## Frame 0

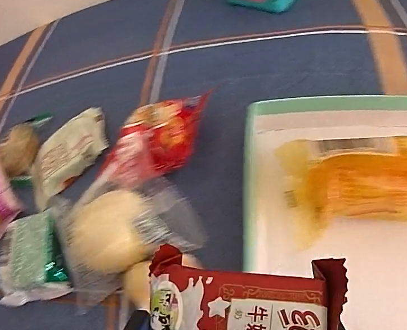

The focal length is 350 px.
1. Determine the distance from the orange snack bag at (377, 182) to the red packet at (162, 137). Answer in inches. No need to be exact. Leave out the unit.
5
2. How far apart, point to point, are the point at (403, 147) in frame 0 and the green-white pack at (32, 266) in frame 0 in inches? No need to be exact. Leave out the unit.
10
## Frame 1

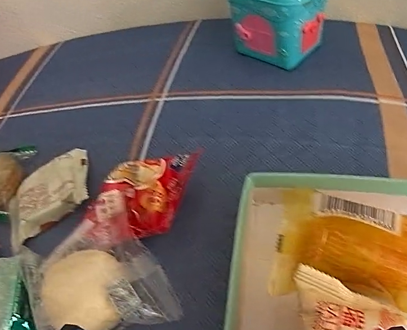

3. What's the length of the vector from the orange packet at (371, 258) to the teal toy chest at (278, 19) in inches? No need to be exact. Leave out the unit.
8
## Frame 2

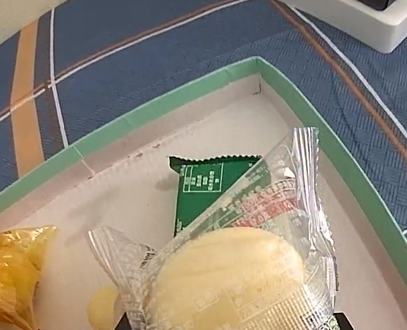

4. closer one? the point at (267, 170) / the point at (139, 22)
point at (267, 170)
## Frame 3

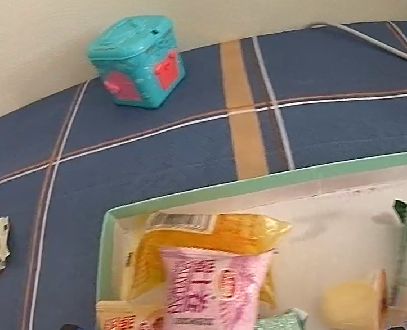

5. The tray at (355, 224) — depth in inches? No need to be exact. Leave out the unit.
9
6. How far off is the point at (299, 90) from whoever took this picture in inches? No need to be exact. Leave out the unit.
13
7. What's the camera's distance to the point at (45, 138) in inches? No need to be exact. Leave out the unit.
16
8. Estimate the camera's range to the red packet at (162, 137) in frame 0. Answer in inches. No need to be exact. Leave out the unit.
9
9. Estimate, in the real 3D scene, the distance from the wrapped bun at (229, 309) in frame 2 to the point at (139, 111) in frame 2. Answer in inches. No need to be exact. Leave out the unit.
5
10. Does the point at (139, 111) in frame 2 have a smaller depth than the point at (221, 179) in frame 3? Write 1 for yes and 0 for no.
1
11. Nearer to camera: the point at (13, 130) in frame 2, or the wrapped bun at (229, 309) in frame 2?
wrapped bun at (229, 309) in frame 2
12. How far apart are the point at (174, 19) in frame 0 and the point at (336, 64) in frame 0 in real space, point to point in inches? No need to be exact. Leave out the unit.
7
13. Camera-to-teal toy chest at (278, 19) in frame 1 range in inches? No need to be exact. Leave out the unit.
11
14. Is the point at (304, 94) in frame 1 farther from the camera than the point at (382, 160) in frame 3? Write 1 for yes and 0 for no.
1
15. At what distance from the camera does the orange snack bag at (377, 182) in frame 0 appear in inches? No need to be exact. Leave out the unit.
6
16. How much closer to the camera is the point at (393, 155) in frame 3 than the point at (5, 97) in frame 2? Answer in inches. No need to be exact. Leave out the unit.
2
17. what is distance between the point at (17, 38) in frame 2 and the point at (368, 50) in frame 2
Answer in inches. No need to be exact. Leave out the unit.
14
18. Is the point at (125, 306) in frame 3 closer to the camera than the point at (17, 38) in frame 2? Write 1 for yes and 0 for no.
1
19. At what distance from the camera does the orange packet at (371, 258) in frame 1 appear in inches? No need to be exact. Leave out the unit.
6
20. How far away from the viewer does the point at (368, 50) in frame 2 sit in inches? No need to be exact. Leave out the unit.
9
